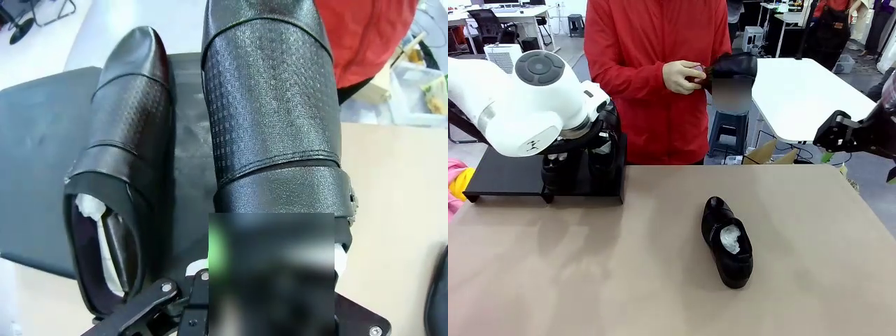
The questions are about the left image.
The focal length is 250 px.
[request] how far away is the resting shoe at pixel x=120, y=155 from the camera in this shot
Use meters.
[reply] Maybe 0.165 m.
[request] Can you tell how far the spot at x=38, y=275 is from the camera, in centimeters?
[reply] It's about 31.1 cm away.
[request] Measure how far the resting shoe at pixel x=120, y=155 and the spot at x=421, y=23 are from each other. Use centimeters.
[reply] The distance is about 215.5 cm.
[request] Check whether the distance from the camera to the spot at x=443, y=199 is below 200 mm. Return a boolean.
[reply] false
